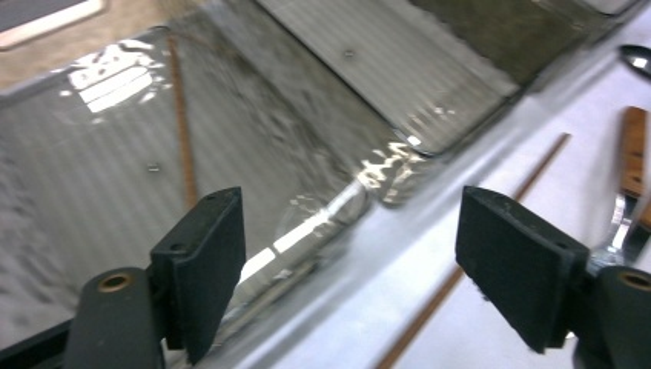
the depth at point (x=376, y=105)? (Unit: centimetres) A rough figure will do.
About 27 cm

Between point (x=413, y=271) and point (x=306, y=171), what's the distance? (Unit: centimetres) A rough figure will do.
About 10 cm

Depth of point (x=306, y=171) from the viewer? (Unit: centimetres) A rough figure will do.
About 24 cm

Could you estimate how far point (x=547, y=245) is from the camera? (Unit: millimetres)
About 68 mm

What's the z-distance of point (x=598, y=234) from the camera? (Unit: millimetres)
About 234 mm

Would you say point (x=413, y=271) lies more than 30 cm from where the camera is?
Nope

